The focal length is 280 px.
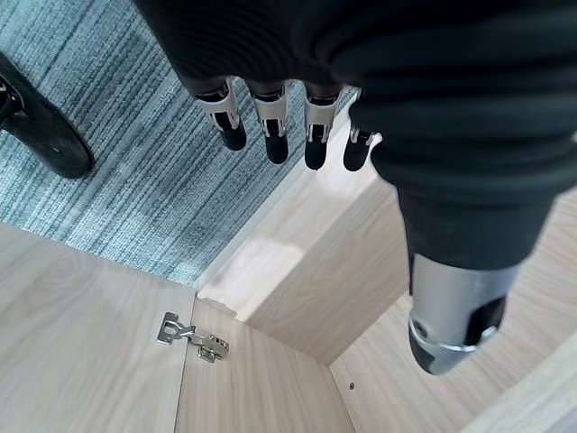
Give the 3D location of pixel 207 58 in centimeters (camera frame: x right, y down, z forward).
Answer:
(-2.2, -4.5, 7.2)

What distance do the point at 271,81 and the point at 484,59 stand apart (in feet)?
0.172

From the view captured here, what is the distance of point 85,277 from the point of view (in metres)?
0.364

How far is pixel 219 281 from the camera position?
44.1cm

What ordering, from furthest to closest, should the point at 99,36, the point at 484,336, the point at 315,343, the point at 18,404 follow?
the point at 315,343 > the point at 99,36 > the point at 18,404 > the point at 484,336

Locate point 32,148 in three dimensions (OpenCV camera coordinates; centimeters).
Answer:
(-36.1, -11.7, 38.7)

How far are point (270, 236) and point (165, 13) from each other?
36.8 centimetres

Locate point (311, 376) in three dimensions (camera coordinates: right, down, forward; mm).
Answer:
(29, 246, 483)

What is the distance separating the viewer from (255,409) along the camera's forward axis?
1.141 ft

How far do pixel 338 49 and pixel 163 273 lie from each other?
1.681 feet

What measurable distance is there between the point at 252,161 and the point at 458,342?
425mm

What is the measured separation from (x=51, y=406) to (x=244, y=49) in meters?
0.314

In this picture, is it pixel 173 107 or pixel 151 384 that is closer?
pixel 151 384

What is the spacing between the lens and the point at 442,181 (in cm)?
5.1

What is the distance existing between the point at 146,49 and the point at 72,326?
0.365 m

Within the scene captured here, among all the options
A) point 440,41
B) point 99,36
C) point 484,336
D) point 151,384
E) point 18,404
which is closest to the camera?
point 440,41

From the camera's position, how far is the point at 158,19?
63 millimetres

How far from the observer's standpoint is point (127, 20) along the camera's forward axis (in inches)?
14.70

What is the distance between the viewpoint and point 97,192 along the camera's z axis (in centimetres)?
44.5

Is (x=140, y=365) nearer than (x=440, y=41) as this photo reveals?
No

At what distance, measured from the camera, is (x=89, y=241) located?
463mm

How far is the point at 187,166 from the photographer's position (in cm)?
45.2

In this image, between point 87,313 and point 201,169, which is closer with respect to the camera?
point 87,313
